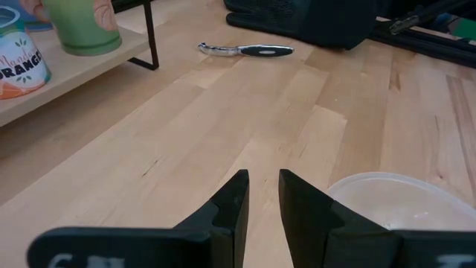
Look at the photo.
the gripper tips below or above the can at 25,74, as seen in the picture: Below.
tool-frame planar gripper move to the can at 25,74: 0.203 m to the left, then 0.035 m up.
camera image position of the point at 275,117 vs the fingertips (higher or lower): Higher.
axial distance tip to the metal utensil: 0.331 m.
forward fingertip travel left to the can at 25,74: 0.123 m.
